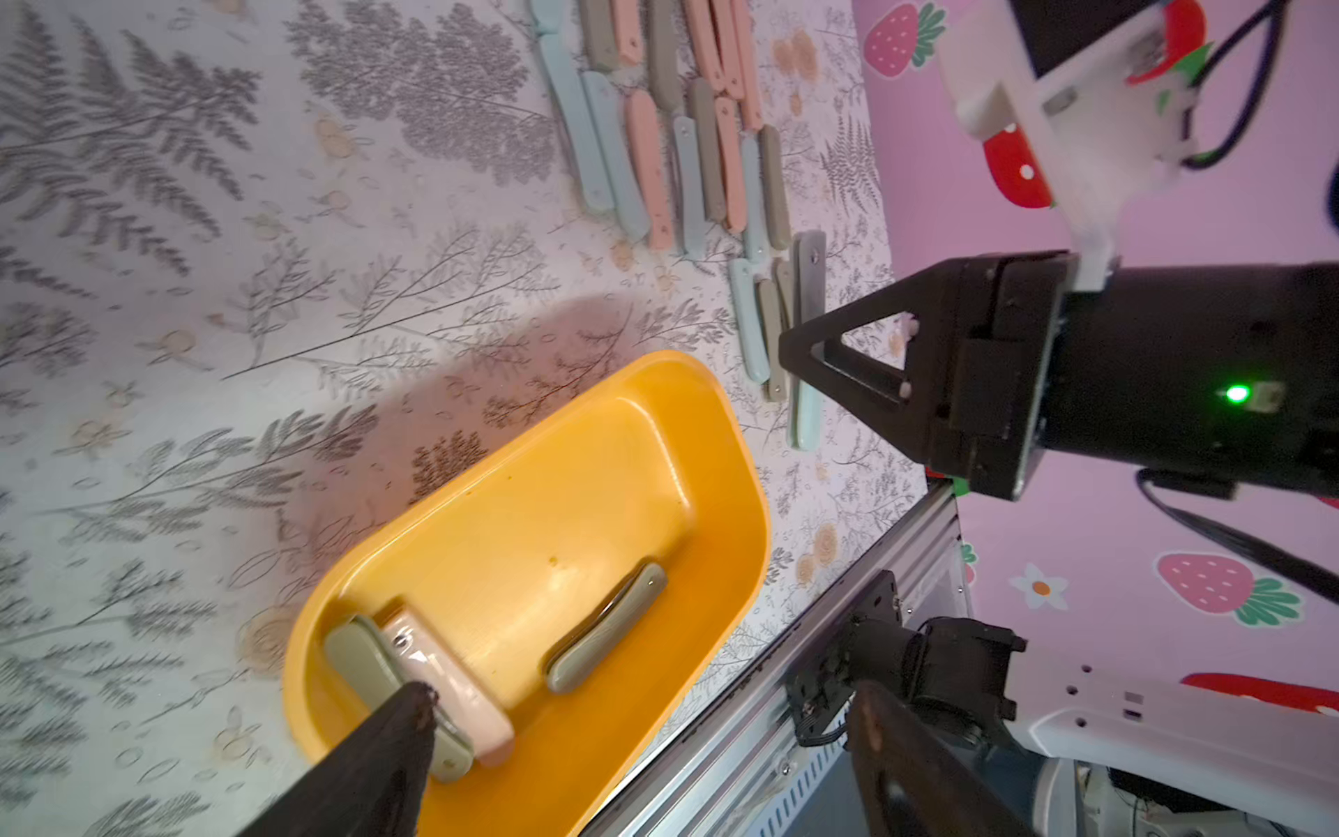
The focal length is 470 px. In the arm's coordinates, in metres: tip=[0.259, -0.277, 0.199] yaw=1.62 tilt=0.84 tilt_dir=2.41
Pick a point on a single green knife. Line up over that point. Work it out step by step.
Single green knife: at (604, 627)
Where the gripper would land: (430, 565)
Offset right in the image ~ 0.102 m
Offset up in the image ~ -0.046 m
Image right, in the arm's axes = (cos(yaw), sin(yaw)) = (cos(1.62), sin(1.62)) = (-0.049, 0.999)
Image up, in the arm's axes = (-sin(yaw), cos(yaw)) = (-0.999, -0.049)
Move = offset right * image right + offset up * image up = 0.102 * (-0.049, 0.999) + (-0.046) * (-0.999, -0.049) = (0.041, 0.104) m
Goal = tip + move = (0.259, -0.277) + (0.041, 0.104) = (0.300, -0.173) m
Distance to move = sqrt(0.041**2 + 0.104**2) = 0.112 m
Lined up already (within 0.02 m)? 0.112 >= 0.02, so no
